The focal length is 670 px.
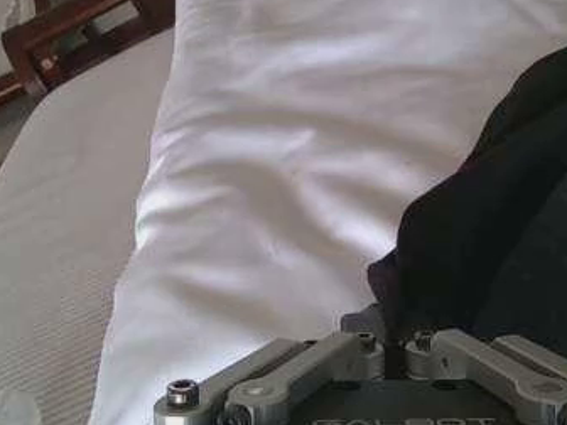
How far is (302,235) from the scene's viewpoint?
331 millimetres

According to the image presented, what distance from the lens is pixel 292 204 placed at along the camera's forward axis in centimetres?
35.7

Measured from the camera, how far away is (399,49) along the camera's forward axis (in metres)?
0.44

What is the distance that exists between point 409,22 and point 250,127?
13.3cm

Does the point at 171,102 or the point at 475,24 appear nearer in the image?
the point at 475,24

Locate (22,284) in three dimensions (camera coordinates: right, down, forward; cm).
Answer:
(-31.4, 8.6, 84.5)

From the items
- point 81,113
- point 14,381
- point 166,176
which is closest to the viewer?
point 166,176

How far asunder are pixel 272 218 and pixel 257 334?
0.256 ft

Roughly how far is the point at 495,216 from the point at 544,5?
0.22 metres

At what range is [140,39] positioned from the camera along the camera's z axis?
11.333 feet

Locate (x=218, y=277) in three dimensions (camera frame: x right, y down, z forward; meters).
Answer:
(-0.031, 0.031, 0.333)

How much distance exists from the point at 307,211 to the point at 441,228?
0.13 metres

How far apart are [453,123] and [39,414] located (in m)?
0.45

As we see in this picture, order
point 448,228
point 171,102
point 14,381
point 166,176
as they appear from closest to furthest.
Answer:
point 448,228, point 166,176, point 171,102, point 14,381

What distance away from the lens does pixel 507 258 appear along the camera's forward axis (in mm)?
221

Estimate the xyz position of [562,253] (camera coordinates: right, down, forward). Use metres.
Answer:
(0.091, 0.014, 0.211)

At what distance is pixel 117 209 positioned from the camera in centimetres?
87.9

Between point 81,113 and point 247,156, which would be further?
point 81,113

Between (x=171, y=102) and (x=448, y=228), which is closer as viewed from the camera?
(x=448, y=228)

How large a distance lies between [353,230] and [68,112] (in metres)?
1.13

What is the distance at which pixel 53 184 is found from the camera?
1.05 m

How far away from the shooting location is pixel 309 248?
12.66 inches

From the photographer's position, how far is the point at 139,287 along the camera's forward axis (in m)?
0.37
